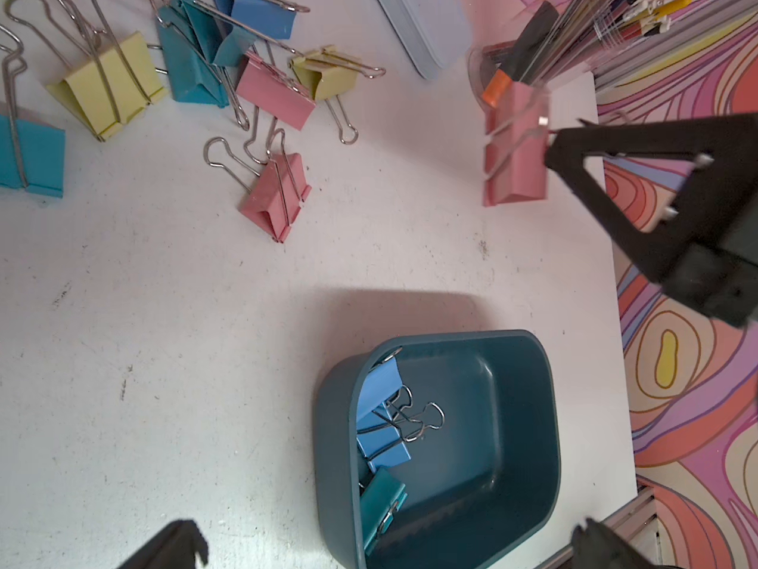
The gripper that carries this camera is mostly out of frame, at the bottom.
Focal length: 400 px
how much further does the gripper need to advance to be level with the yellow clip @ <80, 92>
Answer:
169 mm
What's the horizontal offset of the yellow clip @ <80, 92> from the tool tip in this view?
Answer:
154 mm to the left
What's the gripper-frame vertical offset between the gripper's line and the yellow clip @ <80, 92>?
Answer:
93 mm up
